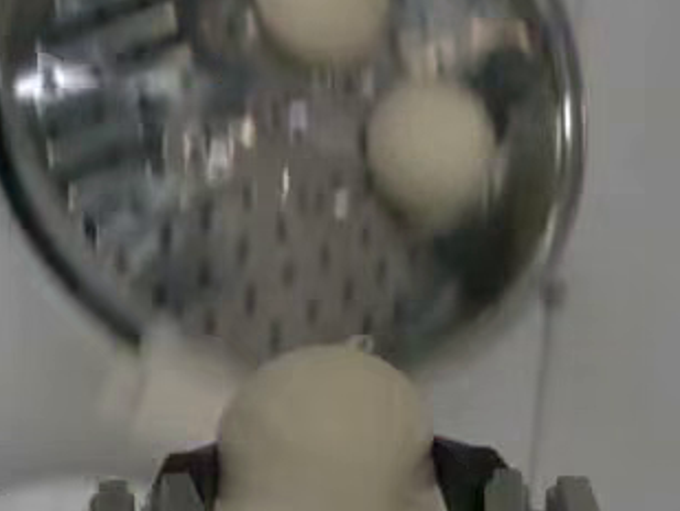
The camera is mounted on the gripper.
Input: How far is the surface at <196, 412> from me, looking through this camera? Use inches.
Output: 11.5 in
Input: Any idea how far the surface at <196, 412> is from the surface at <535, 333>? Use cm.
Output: 40.9 cm
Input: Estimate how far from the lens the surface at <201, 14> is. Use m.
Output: 0.385 m
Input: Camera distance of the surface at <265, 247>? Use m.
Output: 0.379 m
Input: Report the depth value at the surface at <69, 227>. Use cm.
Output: 32.7 cm
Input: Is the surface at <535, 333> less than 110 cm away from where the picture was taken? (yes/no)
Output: yes
